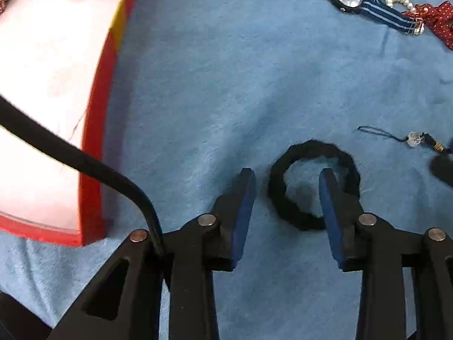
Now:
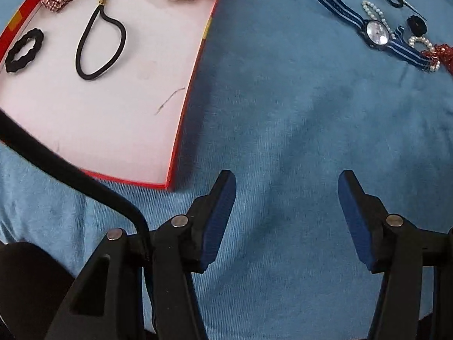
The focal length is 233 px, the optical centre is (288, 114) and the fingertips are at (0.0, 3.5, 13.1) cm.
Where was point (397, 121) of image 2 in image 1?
[382, 99]
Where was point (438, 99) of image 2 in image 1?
[428, 66]
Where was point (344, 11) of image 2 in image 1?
out of view
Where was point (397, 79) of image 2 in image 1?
[377, 46]
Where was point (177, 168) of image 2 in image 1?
[100, 206]
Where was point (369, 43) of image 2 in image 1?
[339, 5]
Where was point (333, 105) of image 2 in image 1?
[299, 86]
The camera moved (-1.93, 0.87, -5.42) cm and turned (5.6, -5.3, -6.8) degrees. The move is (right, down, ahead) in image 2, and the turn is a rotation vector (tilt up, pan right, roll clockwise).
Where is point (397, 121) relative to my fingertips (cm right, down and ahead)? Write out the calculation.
Match in image 1: (382, 99)
Lens distortion: small
With the camera's turn undone = (382, 99) rotated by (-5.6, 5.3, 6.8) degrees = (408, 135)
Shift in y = 135 - 121 = 14 px
Pixels from centre = 135 - 114 = 21 px
Depth = (focal length * move down - pixels from centre * move ahead) / shift = (233 * 0.87 - 21 * (-5.42)) / 14 = (202.71 - (-113.82)) / 14 = 316.53 / 14 = 22.6 cm
Right of the camera ~ 11.4 cm
Down from the camera ~ 0.7 cm
From the fingertips = (right, down, depth) - fingertips = (11.4, 0.7, 22.6) - (0.0, 3.5, 13.1) = (11.4, -2.8, 9.5) cm
Is that point where the fingertips would close? no
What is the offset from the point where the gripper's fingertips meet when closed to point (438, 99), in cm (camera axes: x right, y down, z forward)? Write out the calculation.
Match in image 1: (428, 66)
Lens distortion: too large to triangulate
Estimated depth ~ 28.1 cm
Right of the camera ~ 21.3 cm
Down from the camera ~ -2.2 cm
From the fingertips = (right, down, depth) - fingertips = (21.3, -2.2, 28.1) - (0.0, 3.5, 13.1) = (21.3, -5.7, 15.0) cm
Is that point where the fingertips would close? no
